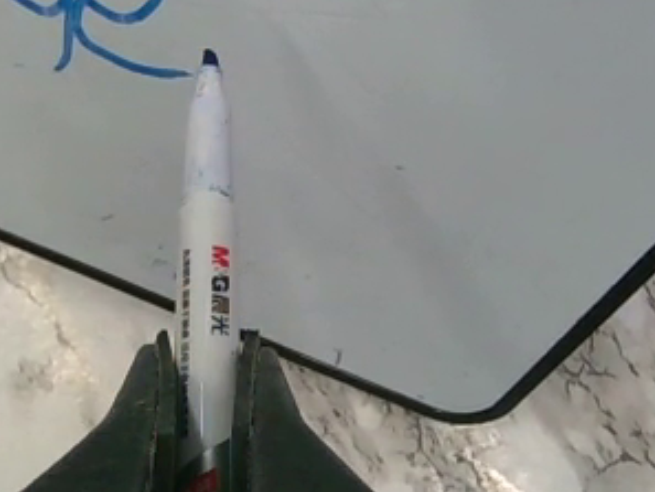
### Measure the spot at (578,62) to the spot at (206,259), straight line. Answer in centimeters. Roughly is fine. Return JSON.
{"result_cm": 10}

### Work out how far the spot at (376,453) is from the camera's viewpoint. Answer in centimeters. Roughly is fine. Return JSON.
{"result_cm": 30}

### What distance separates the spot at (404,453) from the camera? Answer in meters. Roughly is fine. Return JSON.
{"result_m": 0.30}

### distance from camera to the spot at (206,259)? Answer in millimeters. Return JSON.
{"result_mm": 138}

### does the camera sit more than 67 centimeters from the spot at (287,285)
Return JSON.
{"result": false}

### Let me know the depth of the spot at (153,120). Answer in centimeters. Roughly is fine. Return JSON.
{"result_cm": 24}

